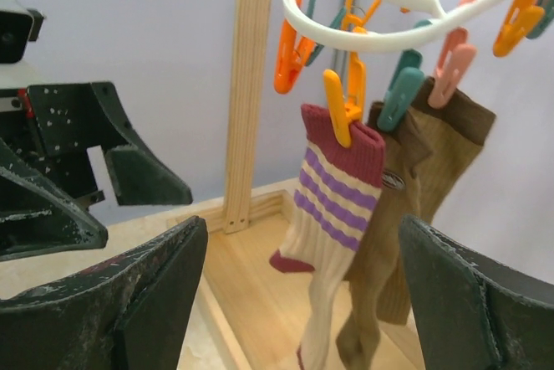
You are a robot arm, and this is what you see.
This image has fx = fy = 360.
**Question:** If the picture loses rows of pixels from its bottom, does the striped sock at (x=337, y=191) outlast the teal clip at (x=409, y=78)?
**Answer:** no

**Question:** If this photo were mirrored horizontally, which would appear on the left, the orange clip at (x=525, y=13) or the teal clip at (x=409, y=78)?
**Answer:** the orange clip

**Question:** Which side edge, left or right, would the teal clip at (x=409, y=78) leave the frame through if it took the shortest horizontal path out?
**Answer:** right

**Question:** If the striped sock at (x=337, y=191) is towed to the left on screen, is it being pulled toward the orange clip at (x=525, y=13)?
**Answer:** no

